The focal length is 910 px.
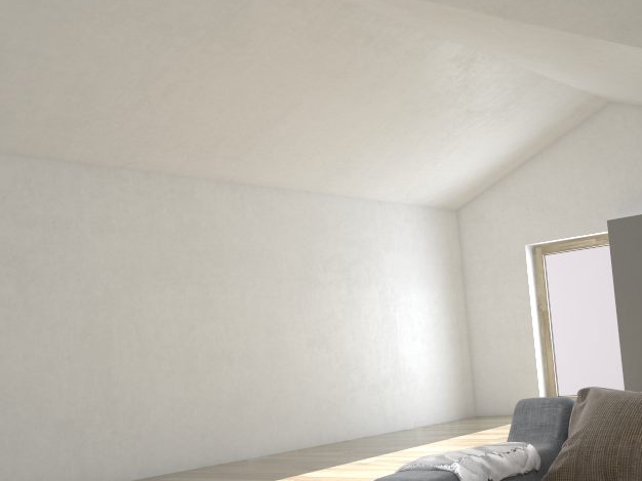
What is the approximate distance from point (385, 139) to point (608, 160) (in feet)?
9.80

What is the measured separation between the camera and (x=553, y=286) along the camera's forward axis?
11429 millimetres

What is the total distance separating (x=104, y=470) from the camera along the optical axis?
7730 mm

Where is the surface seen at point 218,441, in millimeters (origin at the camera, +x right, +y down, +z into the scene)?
(-973, 1923, 8674)

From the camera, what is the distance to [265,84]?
795 cm

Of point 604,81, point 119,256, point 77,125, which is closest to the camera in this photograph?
point 77,125

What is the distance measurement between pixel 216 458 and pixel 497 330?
4606 mm

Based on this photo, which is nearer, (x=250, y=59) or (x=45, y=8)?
(x=45, y=8)

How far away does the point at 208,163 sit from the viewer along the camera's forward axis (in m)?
8.82

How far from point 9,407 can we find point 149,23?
3.15m

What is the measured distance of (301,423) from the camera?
9501 mm

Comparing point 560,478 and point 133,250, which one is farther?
point 133,250

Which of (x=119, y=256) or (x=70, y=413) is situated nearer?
(x=70, y=413)

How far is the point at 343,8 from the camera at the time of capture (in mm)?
7362

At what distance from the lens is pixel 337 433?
988 cm

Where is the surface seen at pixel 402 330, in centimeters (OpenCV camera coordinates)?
(99, 110, 1099)

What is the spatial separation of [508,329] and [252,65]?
18.4ft

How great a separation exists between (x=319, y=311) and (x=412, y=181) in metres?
2.06

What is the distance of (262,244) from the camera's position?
374 inches

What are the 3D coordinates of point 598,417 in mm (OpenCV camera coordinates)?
(841, 537, 2690)

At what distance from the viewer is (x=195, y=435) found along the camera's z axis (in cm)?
848

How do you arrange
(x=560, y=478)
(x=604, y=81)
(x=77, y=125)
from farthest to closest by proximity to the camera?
1. (x=604, y=81)
2. (x=77, y=125)
3. (x=560, y=478)

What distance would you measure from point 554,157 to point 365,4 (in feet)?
16.0
